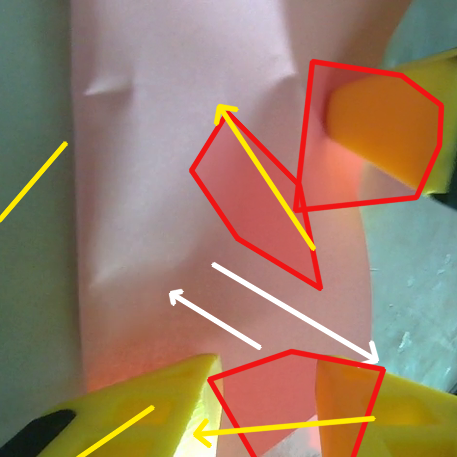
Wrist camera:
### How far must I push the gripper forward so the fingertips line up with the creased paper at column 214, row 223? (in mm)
Approximately 18 mm.

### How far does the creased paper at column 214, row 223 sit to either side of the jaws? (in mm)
14 mm to the left.

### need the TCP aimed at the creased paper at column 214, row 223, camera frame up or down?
Up.

